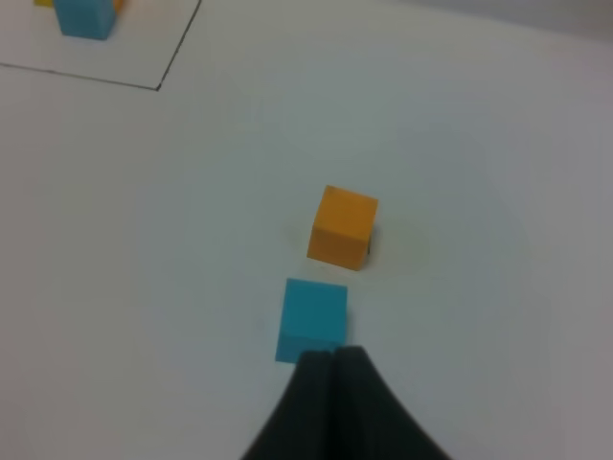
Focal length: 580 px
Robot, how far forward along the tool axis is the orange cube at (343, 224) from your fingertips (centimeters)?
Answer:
around 27.3 cm
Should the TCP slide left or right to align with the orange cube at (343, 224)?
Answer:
right
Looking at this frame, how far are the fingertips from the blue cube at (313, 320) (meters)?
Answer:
around 0.237 m
